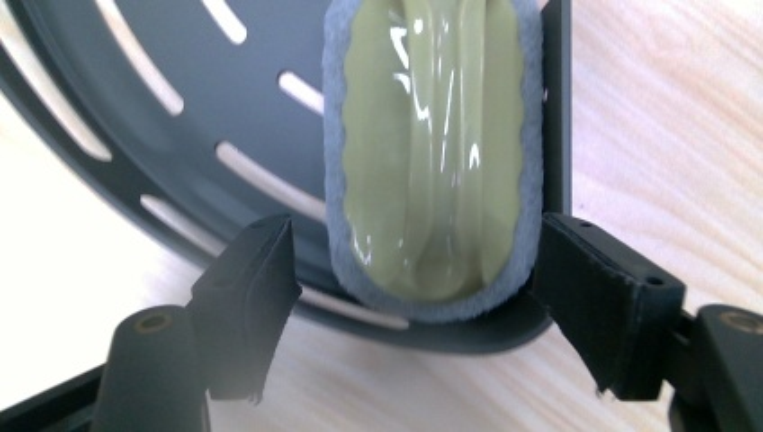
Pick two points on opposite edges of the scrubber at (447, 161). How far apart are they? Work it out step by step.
Actual size ~ 7.8 cm
Opposite edges: (326, 161), (542, 161)
Size in the image = 542 - 326 = 216 px
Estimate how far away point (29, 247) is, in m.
0.175
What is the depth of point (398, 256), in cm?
13.5
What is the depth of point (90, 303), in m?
0.176
